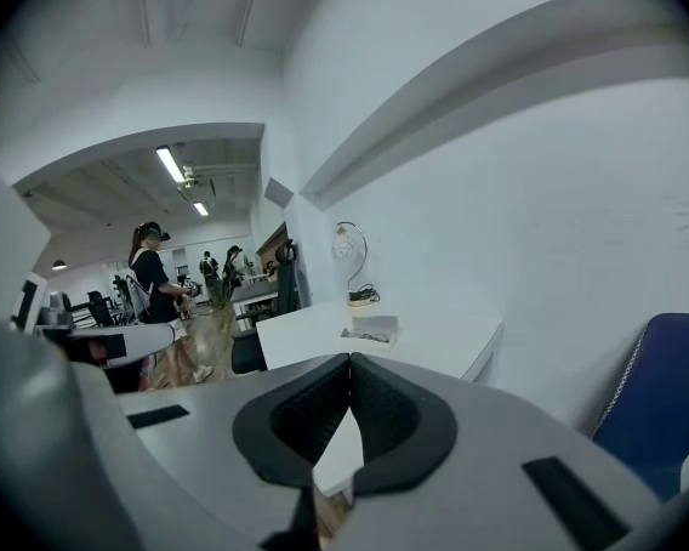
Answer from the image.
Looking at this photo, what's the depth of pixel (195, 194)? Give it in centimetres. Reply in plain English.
From the viewpoint of this photo, pixel (195, 194) is 319.0 cm away.
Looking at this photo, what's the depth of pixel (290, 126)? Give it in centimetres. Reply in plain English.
From the viewpoint of this photo, pixel (290, 126) is 111.0 cm away.
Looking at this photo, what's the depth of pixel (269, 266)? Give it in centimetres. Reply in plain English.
From the viewpoint of this photo, pixel (269, 266) is 329.1 cm away.
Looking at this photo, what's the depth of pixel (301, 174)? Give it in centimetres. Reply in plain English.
From the viewpoint of this photo, pixel (301, 174) is 107.7 cm away.
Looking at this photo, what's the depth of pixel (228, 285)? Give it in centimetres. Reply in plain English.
From the viewpoint of this photo, pixel (228, 285) is 297.7 cm away.
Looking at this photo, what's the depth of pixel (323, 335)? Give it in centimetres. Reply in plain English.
From the viewpoint of this photo, pixel (323, 335) is 60.5 cm away.
